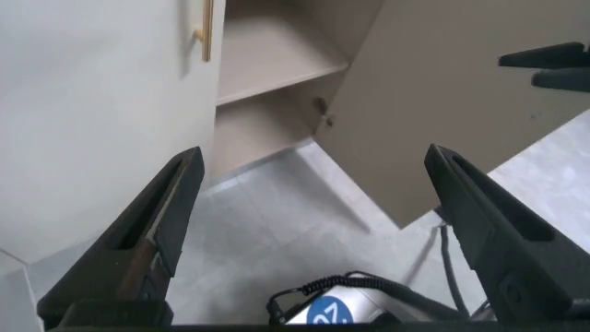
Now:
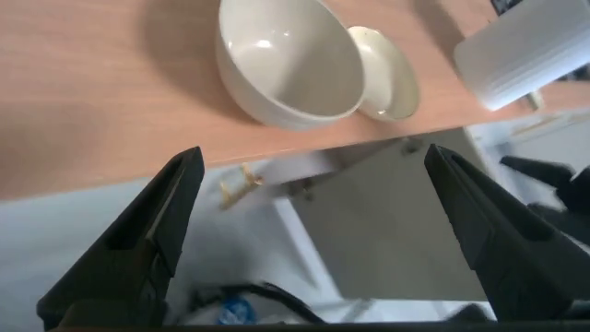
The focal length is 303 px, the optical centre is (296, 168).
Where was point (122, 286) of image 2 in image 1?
on the gripper
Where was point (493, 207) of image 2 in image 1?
on the gripper
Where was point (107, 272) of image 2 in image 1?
on the gripper
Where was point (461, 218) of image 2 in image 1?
on the gripper
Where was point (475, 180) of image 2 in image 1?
on the gripper
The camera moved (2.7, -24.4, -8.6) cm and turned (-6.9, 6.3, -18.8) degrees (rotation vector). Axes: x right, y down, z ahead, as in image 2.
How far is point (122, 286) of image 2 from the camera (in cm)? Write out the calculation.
In image 1: it moves with the camera, so can't triangulate
Depth ~ 6.8 cm
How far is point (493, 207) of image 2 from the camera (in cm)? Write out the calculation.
In image 1: it moves with the camera, so can't triangulate
Depth ~ 9.4 cm
